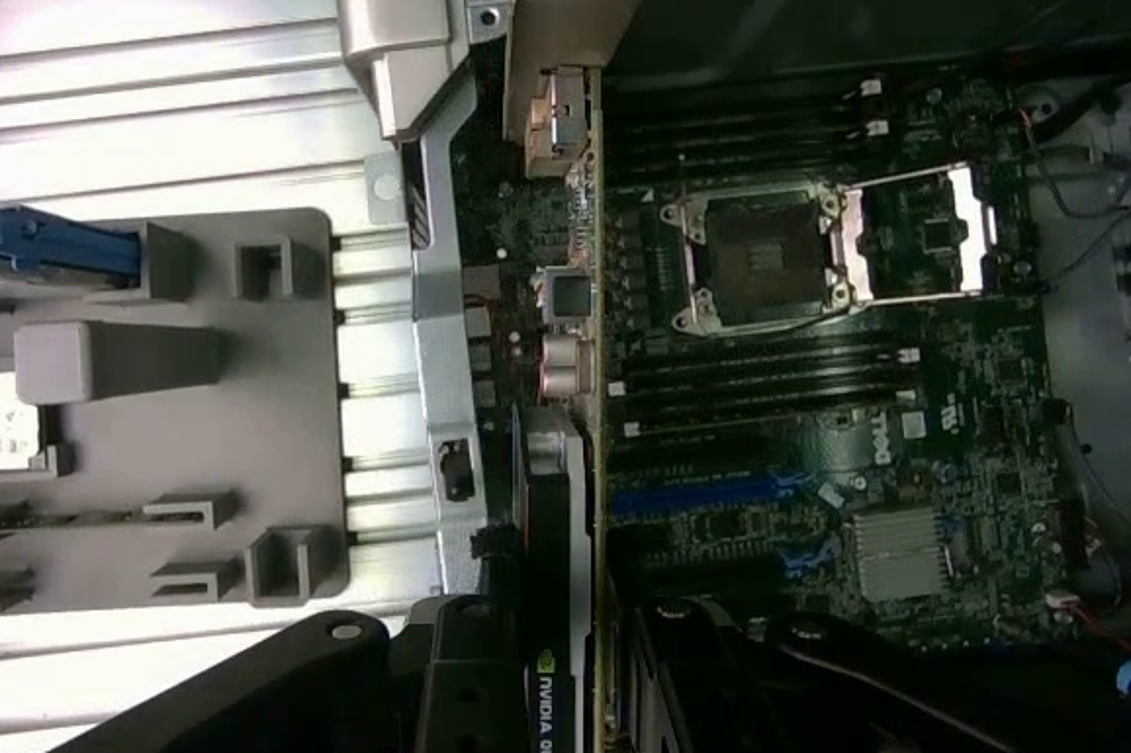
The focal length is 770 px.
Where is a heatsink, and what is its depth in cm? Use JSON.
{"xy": [895, 548], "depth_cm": 38.8}
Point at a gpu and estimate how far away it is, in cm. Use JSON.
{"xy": [556, 489], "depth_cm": 14.1}
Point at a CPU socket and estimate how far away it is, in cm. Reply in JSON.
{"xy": [756, 257], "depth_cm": 39.5}
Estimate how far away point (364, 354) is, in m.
0.42
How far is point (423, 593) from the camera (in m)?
0.41
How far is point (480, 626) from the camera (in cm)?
10.5
